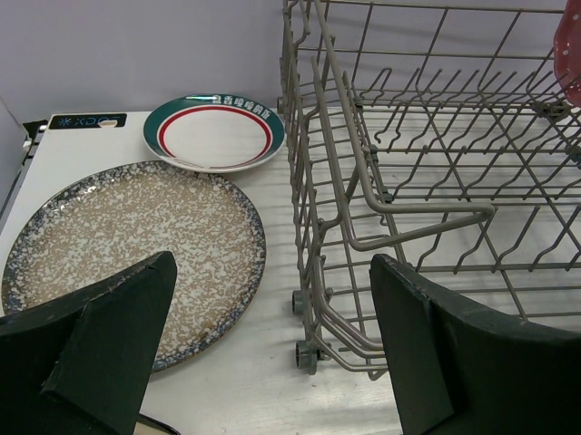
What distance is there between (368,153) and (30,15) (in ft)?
1.515

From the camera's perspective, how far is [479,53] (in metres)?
0.555

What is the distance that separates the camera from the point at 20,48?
0.467 metres

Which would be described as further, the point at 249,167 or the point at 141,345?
the point at 249,167

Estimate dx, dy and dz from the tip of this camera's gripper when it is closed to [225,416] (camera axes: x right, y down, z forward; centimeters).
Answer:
(-4.6, 15.7, 16.5)

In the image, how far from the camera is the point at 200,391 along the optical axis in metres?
0.325

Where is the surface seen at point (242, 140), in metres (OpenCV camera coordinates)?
(-0.060, -0.120, 0.526)

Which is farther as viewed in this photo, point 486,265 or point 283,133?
point 283,133

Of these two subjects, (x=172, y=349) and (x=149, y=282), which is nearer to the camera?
(x=149, y=282)

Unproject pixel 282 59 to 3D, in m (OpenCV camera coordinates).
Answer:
(-0.001, -0.223, 0.489)

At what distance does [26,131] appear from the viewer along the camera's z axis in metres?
0.557

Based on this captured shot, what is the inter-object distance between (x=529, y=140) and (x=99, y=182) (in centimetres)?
61.8

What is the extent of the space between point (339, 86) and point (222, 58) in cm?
35.3

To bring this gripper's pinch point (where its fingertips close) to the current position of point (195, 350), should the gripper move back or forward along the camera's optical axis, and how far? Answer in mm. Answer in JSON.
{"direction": "forward", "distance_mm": 181}

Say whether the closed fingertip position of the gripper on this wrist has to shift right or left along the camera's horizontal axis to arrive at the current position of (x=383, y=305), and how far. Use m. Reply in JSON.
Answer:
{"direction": "right", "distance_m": 0.042}

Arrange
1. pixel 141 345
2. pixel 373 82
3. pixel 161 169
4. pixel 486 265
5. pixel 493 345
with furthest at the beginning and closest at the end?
pixel 373 82
pixel 161 169
pixel 486 265
pixel 141 345
pixel 493 345

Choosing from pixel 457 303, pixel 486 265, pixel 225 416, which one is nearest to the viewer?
pixel 457 303

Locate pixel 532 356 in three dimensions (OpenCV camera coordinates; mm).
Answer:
(36, 20, 51)

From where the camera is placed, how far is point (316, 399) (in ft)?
1.074

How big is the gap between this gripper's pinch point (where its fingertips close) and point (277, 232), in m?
0.289

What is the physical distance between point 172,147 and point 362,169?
37.2 cm

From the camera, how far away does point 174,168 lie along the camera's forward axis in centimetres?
47.4

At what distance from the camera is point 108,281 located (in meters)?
0.108

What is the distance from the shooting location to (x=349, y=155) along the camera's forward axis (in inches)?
19.53

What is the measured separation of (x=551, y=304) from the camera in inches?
15.64

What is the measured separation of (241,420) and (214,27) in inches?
18.80

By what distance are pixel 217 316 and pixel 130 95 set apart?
387mm
